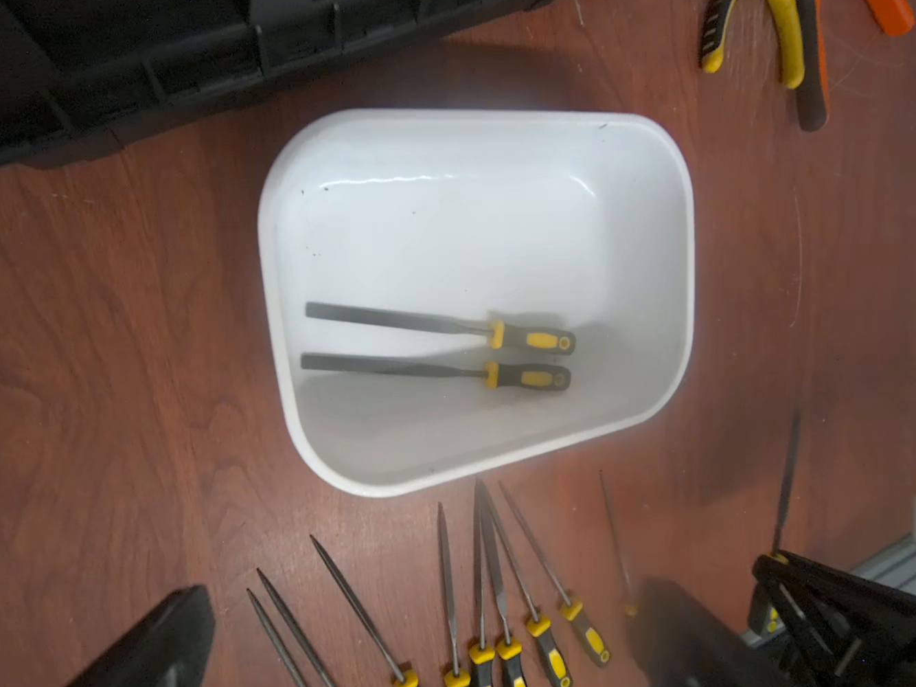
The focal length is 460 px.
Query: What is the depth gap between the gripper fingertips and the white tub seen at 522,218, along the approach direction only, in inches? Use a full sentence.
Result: The white tub seen at 522,218 lies ahead of the gripper tips, along the gripper axis, by 9.5 in.
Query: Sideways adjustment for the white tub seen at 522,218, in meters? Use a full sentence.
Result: The lateral offset of the white tub seen at 522,218 from the gripper fingertips is 0.062 m right.
